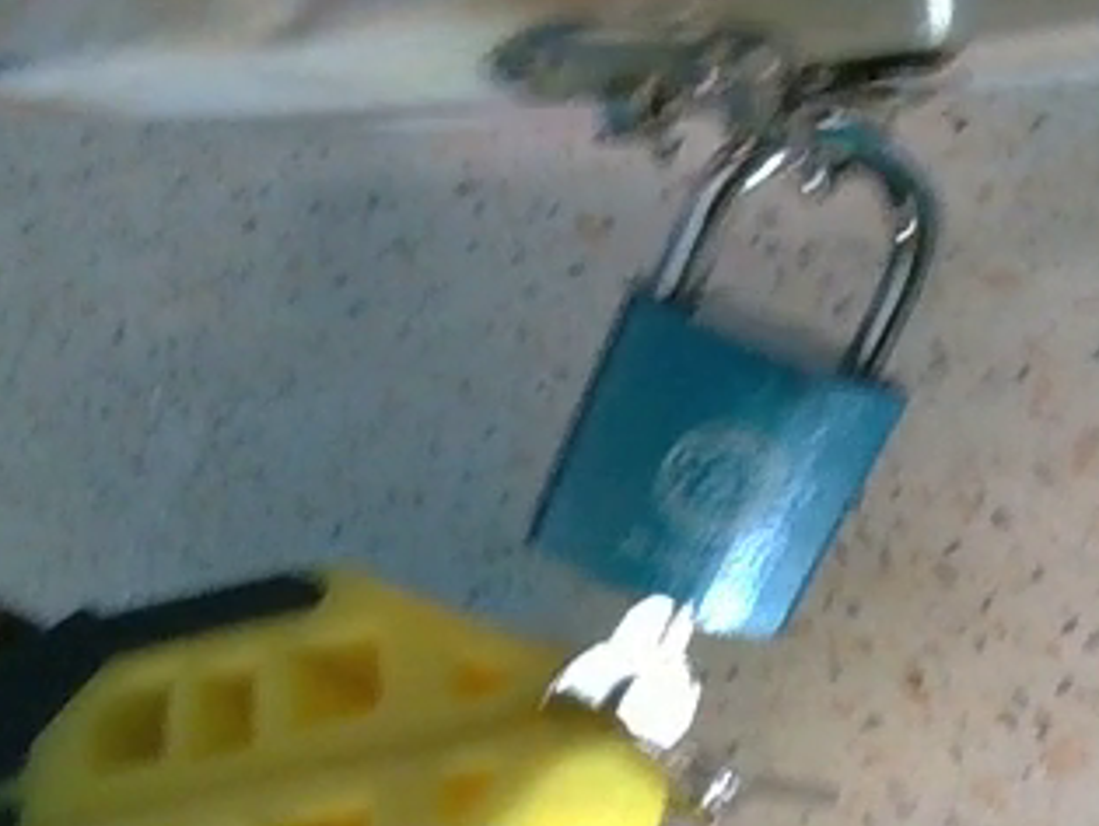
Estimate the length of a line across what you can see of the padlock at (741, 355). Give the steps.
Real size ≈ 2.2 cm
Edges: (628, 299), (891, 430)
Apparent size = sqrt((891 - 628)^2 + (430 - 299)^2) = 294 px
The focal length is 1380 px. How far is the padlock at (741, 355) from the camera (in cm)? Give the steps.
Distance from the camera = focal length * real size / apparent size = 1380 * 2.2 / 294 = 10.3 cm
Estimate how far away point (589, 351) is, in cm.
19.7
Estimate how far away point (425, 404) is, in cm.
22.2
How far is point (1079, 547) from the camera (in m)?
0.154
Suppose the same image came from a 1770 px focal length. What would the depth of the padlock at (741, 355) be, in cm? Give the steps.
Distance from the camera = focal length * real size / apparent size = 1770 * 2.2 / 294 = 13.2 cm
